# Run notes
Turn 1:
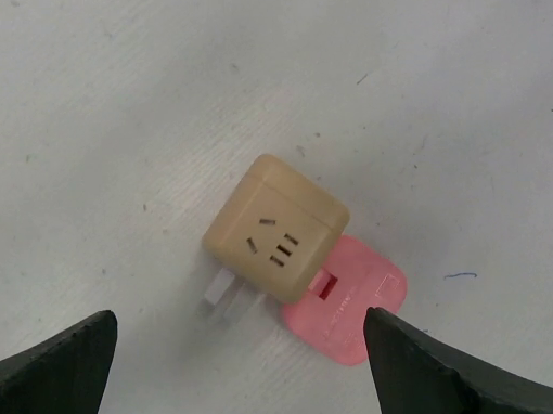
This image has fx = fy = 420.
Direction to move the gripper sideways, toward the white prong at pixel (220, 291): left.
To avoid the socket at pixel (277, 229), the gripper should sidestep left.
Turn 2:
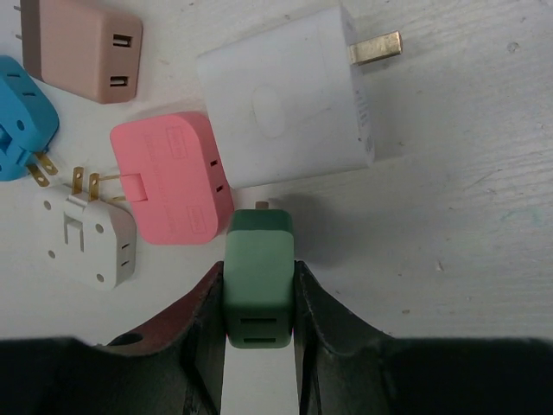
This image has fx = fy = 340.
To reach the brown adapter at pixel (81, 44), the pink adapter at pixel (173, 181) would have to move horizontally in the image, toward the left.
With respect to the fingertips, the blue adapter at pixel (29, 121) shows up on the left side of the frame.
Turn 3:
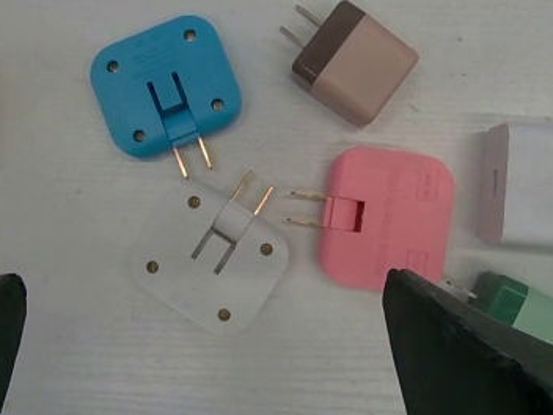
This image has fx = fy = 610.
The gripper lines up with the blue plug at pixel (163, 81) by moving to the left.
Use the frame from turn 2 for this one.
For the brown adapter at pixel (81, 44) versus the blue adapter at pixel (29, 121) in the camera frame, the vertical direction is up.
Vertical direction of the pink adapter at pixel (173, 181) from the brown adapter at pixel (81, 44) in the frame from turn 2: down
